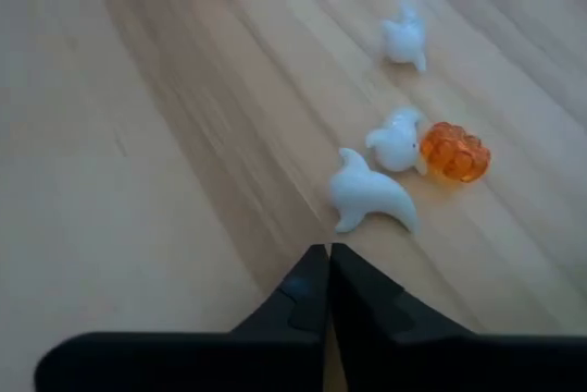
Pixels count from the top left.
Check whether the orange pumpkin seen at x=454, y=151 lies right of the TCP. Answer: yes
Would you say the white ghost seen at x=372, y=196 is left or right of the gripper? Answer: right
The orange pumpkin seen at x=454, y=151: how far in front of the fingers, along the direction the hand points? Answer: ~0.023m
